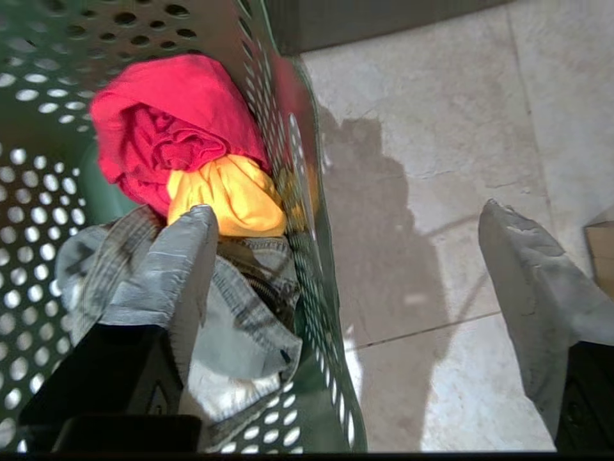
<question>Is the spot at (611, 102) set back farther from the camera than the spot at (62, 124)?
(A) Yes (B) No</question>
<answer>(A)</answer>
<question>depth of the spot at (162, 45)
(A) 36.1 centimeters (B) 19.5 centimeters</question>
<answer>(A)</answer>
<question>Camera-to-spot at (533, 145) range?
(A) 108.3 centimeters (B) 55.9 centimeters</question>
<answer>(B)</answer>
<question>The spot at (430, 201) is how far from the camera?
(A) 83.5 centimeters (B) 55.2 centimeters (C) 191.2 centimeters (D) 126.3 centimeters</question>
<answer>(B)</answer>
